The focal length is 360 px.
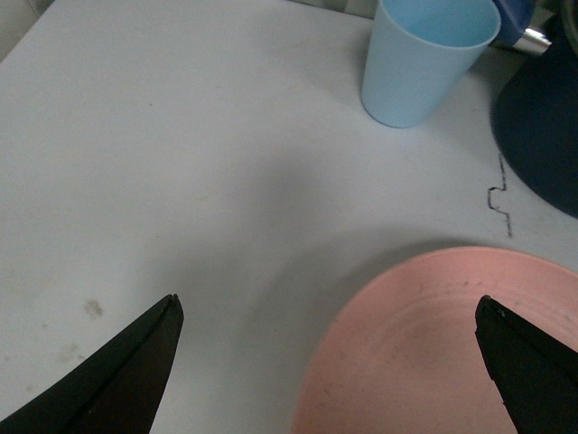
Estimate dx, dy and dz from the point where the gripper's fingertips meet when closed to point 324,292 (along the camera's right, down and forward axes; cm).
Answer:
(1.3, 2.2, 12.0)

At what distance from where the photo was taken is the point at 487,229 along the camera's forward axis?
0.253 metres

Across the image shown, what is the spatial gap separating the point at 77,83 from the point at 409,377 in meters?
0.316

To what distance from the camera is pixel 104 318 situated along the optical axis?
0.204m

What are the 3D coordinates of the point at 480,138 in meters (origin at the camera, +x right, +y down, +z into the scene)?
(0.156, -0.068, 0.291)

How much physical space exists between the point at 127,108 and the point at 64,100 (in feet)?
0.158

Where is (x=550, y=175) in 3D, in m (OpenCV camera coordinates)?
(0.185, -0.033, 0.252)

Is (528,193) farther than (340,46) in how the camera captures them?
No

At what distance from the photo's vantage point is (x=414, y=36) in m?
0.204

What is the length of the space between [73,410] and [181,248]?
170mm

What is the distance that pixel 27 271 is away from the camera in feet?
0.698

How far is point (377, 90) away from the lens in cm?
26.2

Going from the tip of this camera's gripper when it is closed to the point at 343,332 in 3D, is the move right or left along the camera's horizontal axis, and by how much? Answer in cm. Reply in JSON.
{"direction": "right", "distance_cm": 2.0}

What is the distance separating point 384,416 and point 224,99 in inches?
9.65

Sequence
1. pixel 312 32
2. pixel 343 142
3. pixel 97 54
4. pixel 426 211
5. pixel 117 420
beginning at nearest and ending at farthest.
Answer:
1. pixel 117 420
2. pixel 426 211
3. pixel 343 142
4. pixel 97 54
5. pixel 312 32

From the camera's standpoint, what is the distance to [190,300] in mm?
213

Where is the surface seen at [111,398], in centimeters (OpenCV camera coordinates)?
(-3.4, 3.4, 6.8)

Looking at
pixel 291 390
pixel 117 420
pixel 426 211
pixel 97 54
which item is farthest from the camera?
pixel 97 54

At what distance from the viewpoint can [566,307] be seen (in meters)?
0.212

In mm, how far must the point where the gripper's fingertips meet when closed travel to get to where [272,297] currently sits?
120

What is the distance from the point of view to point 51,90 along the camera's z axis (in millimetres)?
277

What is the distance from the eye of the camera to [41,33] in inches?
11.96

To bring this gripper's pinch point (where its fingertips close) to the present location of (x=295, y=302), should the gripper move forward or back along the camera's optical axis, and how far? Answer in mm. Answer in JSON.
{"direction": "forward", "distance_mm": 116}

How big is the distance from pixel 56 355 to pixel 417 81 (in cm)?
26.9

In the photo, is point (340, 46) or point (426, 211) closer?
point (426, 211)

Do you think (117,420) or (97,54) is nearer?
(117,420)

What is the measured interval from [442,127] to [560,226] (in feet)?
0.370
